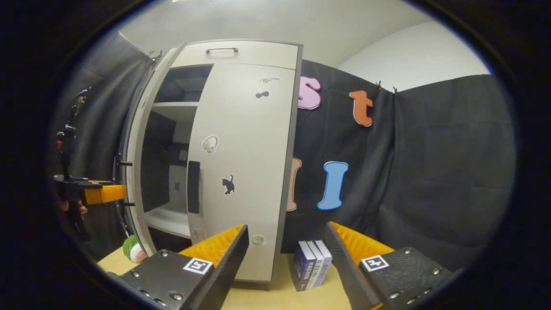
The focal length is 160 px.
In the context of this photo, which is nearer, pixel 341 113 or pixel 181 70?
pixel 181 70

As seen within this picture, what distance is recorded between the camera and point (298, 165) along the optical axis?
2.560ft

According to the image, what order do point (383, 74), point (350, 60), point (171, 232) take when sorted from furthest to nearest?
point (350, 60) → point (383, 74) → point (171, 232)

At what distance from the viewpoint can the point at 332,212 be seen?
0.80 meters

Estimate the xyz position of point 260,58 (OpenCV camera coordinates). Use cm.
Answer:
(-5.4, -35.8, 41.4)

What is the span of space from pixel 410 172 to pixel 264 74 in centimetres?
91.8

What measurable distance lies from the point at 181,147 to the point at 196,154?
0.36m

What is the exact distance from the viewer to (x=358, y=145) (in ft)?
2.62

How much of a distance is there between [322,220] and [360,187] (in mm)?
316

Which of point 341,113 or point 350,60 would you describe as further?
point 350,60

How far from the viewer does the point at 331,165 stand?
0.79 metres

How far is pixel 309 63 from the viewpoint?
817mm

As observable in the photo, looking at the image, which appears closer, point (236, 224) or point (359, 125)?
point (236, 224)

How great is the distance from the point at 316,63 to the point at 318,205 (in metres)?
1.00

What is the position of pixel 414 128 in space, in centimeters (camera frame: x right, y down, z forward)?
(82.8, -19.9, 63.9)

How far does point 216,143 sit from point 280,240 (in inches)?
14.16

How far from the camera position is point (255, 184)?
1.275 feet

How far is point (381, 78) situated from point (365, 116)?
646 mm

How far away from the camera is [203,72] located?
43.7cm

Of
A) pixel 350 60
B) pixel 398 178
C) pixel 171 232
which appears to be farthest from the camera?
pixel 350 60

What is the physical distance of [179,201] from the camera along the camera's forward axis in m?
0.62

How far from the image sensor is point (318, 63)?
830 mm

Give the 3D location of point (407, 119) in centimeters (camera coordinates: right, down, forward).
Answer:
(82.5, -26.7, 69.0)
